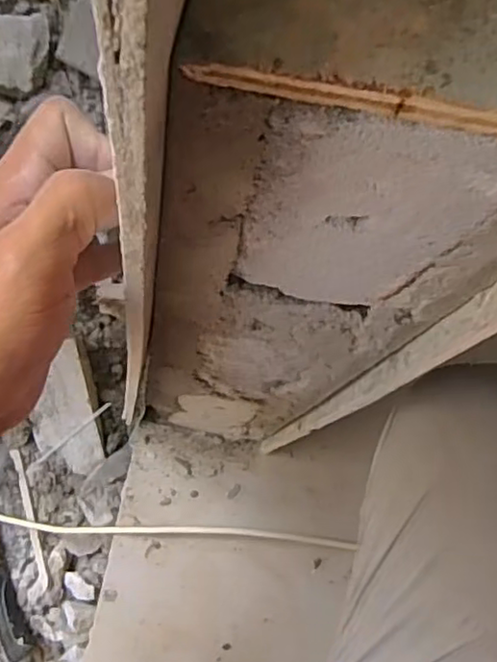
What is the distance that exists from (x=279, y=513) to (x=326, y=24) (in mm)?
587

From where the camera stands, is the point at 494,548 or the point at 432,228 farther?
the point at 494,548

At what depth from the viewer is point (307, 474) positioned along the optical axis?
70.3 cm

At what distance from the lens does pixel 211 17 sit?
167 mm

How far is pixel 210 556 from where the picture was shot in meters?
0.66

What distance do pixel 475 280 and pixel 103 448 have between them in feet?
1.86

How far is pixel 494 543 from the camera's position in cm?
36.5

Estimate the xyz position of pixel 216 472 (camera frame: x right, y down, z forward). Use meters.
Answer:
(-0.035, 0.157, 0.687)

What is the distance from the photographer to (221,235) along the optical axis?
245 millimetres

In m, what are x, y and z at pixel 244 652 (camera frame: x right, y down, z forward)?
(-0.003, 0.343, 0.644)

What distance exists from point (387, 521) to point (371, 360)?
0.12 metres

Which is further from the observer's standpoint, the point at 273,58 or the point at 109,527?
the point at 109,527

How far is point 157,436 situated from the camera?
0.69 m

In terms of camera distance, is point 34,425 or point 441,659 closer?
point 441,659

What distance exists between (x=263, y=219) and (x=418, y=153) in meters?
0.06

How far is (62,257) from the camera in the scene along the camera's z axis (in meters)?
0.22

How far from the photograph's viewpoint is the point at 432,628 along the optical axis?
37.7 cm

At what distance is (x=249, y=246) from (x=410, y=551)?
23.6 cm

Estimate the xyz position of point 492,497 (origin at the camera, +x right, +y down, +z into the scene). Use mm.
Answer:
(137, 95, 363)

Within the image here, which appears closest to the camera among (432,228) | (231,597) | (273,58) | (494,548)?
(273,58)

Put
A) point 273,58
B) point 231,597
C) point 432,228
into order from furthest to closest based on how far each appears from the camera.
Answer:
point 231,597 → point 432,228 → point 273,58

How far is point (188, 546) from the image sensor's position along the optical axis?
25.98 inches
